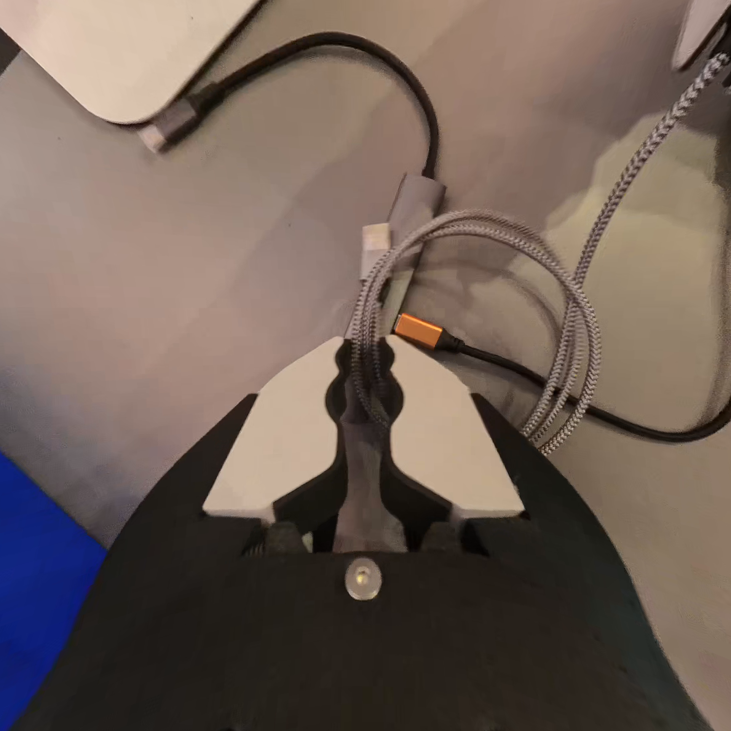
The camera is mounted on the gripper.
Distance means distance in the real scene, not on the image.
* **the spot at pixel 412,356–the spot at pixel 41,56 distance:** 0.236 metres
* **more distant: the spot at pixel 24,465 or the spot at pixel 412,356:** The spot at pixel 24,465
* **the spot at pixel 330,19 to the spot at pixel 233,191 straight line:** 0.096 metres
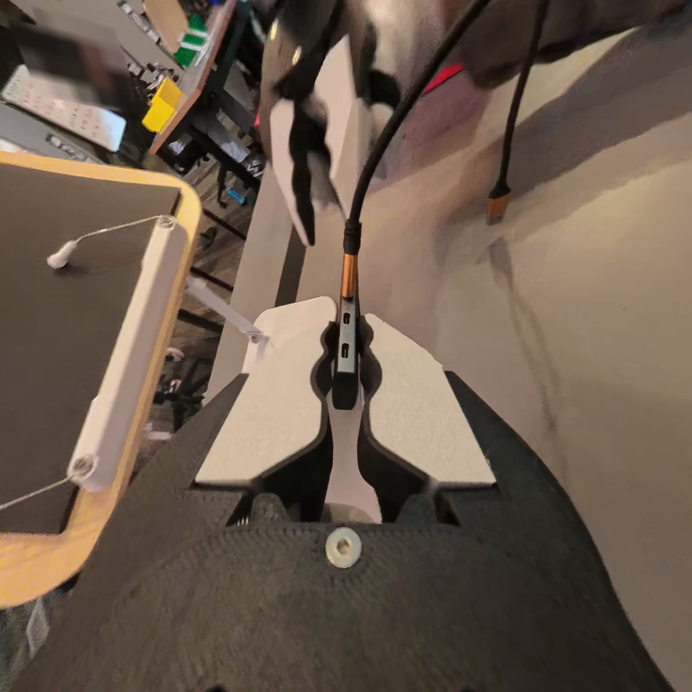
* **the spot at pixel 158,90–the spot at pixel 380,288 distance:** 2.604 metres
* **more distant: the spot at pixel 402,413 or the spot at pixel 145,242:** The spot at pixel 145,242
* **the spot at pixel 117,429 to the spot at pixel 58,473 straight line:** 0.042 metres
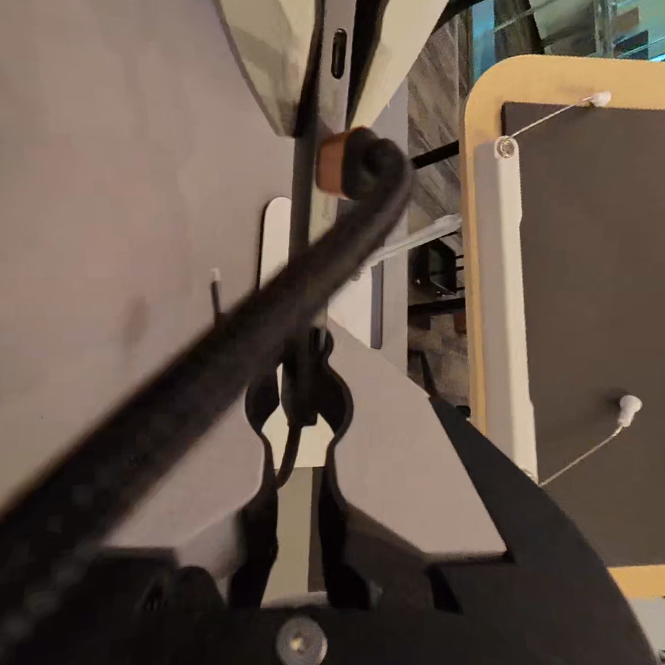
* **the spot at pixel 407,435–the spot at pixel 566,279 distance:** 0.232 metres
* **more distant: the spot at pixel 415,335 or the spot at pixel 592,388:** The spot at pixel 415,335
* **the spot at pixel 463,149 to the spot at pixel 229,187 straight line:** 0.165 metres
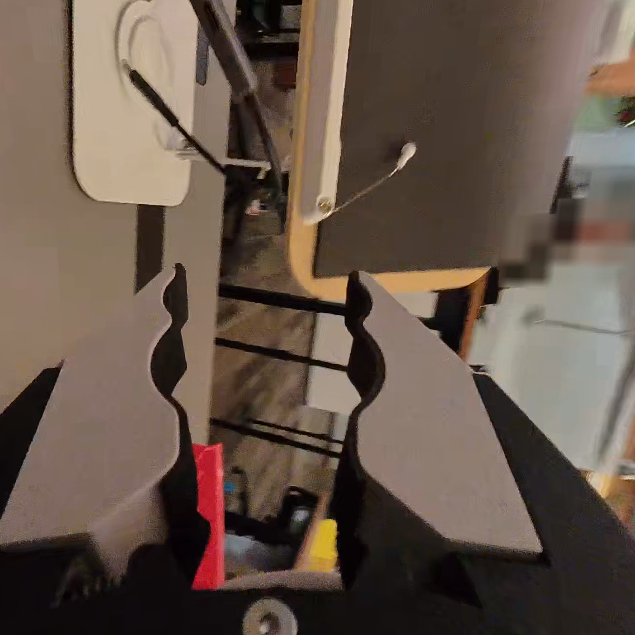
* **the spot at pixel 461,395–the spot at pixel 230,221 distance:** 2.355 metres
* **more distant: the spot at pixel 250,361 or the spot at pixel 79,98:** The spot at pixel 250,361
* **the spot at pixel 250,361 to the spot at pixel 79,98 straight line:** 2.875 metres
